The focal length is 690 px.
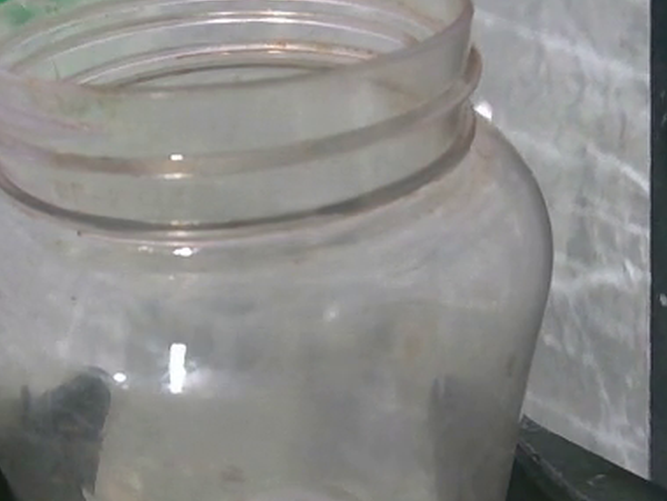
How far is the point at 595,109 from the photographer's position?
319 mm

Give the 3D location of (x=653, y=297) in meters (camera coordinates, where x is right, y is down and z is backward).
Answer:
(0.134, 0.020, -0.293)

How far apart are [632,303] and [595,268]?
0.067ft

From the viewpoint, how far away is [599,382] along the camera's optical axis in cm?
27.8

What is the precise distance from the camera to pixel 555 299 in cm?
29.1

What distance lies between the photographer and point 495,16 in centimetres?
34.0

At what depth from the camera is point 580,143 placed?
1.029ft

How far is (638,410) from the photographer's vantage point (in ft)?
0.895

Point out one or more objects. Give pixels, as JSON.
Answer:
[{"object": "clear bottle", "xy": [251, 320]}]

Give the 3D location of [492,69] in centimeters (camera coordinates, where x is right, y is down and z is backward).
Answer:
(7.3, -8.3, -33.0)

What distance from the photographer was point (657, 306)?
291mm

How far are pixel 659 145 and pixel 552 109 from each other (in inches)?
1.94

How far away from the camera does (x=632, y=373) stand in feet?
0.912
